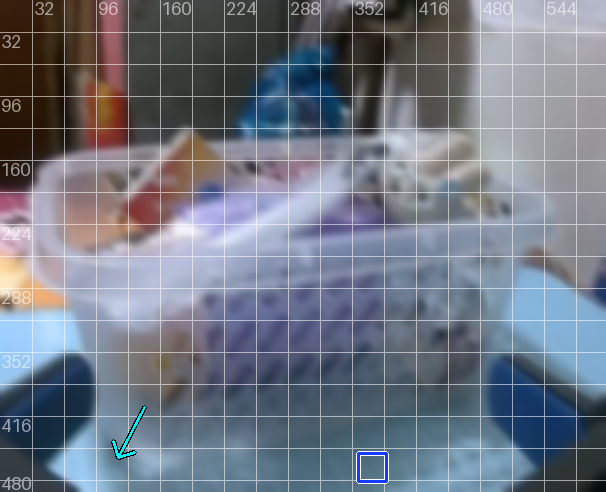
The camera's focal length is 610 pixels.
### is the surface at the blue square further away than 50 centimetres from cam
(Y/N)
N

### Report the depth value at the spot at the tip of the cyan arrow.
The camera sees the spot at the tip of the cyan arrow at a depth of 30.5 centimetres.

